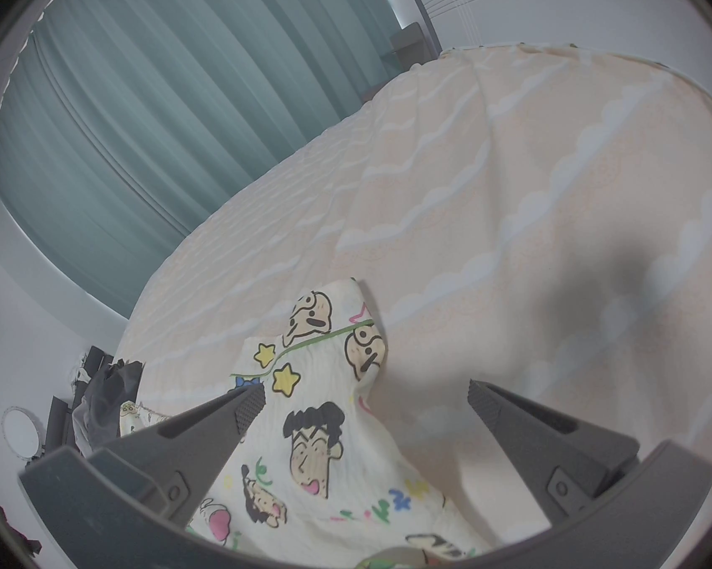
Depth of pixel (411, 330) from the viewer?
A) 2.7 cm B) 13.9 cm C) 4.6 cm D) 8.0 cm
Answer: B
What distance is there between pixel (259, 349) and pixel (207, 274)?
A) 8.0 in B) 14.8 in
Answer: B
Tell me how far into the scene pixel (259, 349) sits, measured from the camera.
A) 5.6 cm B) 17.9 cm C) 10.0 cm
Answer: B
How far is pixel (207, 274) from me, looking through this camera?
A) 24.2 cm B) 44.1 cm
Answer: B
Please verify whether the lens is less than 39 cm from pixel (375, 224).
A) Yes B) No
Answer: A
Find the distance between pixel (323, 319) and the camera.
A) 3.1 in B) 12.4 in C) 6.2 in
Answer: C
